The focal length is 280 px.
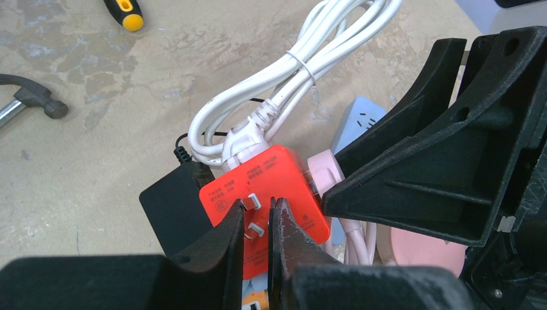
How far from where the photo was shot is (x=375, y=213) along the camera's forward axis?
149 mm

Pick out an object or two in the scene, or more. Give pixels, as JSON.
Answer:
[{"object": "bundled white cord", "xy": [303, 61]}]

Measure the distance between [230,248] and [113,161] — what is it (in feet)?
0.763

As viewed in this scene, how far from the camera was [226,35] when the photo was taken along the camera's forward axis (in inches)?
13.18

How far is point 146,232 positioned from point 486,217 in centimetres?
26.0

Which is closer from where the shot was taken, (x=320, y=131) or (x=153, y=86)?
(x=153, y=86)

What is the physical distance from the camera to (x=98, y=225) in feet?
0.815

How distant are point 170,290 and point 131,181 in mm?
257

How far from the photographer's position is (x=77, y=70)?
10.96 inches

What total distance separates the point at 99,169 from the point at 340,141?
0.247 m

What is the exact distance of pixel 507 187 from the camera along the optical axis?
0.453ft

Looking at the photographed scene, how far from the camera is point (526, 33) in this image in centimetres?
11.1

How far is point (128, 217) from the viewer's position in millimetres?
256

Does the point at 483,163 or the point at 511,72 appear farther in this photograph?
the point at 483,163

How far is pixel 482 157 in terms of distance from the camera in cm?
13.4

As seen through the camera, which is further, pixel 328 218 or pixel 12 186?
pixel 12 186

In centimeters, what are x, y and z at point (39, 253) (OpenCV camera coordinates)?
(-20.2, 8.1, 23.2)

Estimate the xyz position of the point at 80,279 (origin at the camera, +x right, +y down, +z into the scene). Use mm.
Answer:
(-23, 14, 32)
